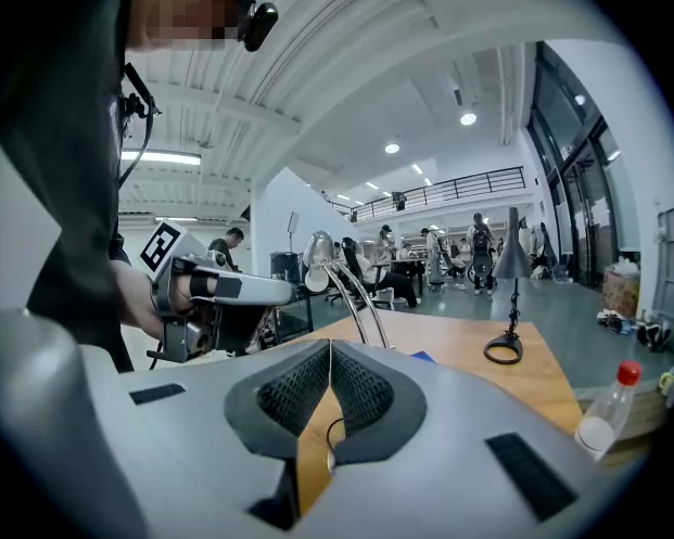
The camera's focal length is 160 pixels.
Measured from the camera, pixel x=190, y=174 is 215.1 centimeters away.
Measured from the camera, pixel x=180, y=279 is 12.2 centimeters away.
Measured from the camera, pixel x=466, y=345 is 50.8 centimeters away.
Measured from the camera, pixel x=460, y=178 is 403.9 centimeters away.
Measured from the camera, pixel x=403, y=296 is 246.4 centimeters away.
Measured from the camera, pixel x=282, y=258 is 325.7 centimeters away.
